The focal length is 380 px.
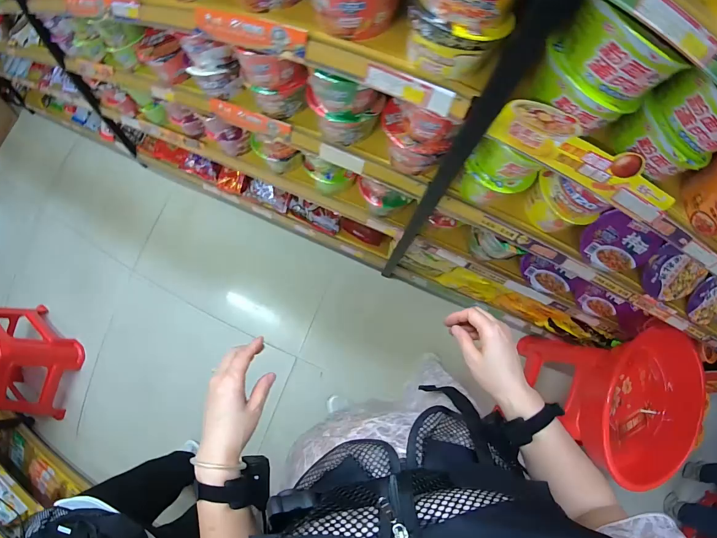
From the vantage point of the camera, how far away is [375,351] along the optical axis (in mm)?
1376

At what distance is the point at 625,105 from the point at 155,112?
1.140m

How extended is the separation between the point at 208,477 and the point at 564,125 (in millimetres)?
589

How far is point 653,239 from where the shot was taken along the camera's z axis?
0.598 meters

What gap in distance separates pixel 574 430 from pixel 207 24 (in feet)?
4.320

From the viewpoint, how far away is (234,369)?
40.8 cm

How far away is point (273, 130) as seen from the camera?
733 mm

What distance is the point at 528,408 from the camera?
1.244 feet

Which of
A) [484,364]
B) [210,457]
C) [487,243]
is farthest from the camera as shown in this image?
[487,243]

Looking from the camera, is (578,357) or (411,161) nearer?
(411,161)

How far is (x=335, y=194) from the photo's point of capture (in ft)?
3.236

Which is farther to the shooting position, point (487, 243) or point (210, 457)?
point (487, 243)

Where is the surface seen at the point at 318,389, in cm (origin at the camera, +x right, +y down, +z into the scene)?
(-15.1, 43.9, 132.4)

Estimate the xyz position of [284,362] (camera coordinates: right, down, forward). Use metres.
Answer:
(-0.278, 0.348, 1.363)

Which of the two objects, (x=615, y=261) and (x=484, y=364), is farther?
(x=615, y=261)

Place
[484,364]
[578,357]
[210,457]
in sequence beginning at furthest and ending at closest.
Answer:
[578,357] > [484,364] > [210,457]

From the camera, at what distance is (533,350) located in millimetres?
1317

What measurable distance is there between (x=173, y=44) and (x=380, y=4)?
19.11 inches

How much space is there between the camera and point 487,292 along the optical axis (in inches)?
47.68

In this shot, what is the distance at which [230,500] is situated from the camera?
1.123ft

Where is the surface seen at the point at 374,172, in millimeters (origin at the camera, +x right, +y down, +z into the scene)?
(31, -194, 737)

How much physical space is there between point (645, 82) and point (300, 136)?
620 millimetres

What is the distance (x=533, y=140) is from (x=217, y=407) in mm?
516
